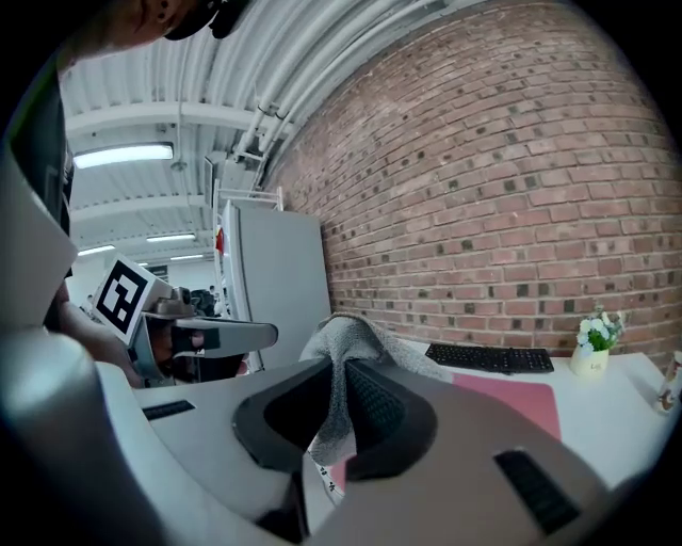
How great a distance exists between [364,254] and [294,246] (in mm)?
391

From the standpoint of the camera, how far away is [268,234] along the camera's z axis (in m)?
0.764

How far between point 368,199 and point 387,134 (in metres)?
0.357

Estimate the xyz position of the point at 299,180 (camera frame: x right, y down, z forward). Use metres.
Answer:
(-0.358, -0.837, 1.247)

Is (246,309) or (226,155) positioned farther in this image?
(226,155)

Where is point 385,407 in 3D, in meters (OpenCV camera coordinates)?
(0.021, 0.062, 0.063)

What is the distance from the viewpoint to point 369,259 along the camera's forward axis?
838 millimetres

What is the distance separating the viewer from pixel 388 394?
2.47 inches

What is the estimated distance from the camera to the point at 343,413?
97mm

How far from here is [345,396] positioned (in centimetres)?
9.9

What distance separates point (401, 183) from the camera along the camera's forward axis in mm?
644

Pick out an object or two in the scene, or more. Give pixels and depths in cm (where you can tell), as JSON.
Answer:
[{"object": "brick wall", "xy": [513, 160]}, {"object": "cloth", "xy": [357, 339], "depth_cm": 10.6}]

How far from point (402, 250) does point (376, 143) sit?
1.909 feet

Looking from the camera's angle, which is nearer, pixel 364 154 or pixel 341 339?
pixel 341 339

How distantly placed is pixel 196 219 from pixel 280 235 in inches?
137.93

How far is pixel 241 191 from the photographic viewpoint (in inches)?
45.52

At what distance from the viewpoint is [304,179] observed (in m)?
1.197

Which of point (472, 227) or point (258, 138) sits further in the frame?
point (258, 138)
